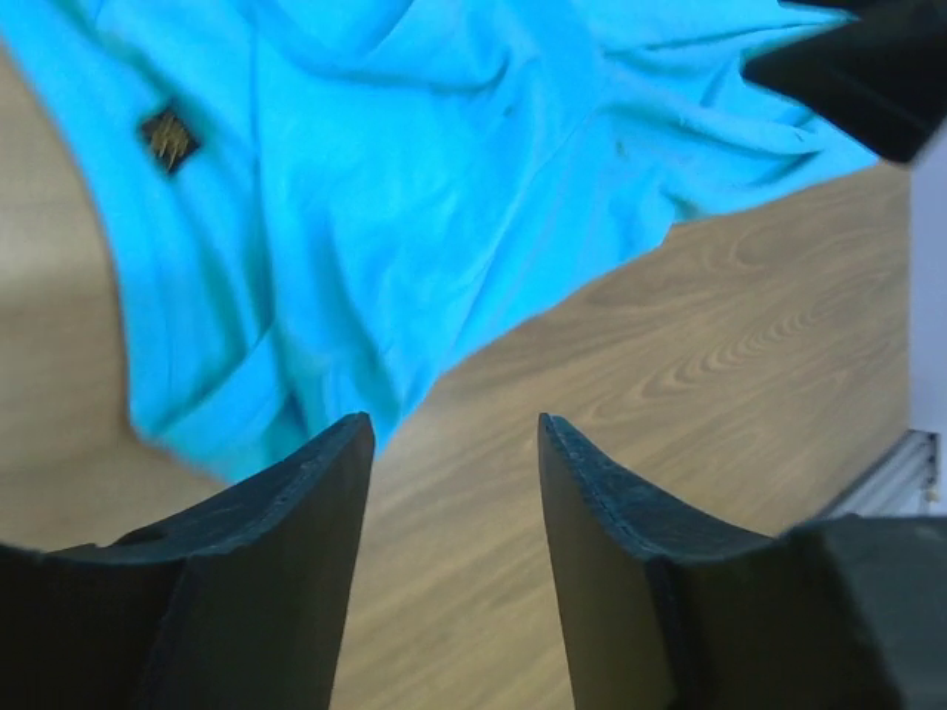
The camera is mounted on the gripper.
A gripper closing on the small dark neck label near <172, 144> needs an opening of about 1.4 centimetres.
